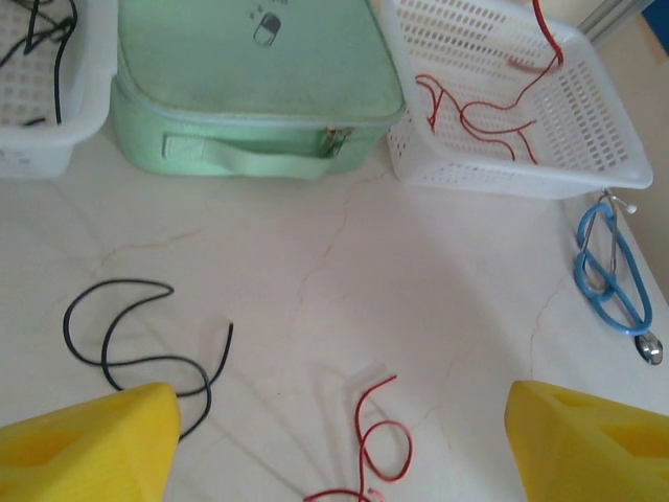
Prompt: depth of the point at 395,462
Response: Approx. 34.6 cm

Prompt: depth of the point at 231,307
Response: Approx. 34.2 cm

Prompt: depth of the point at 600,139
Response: Approx. 54.7 cm

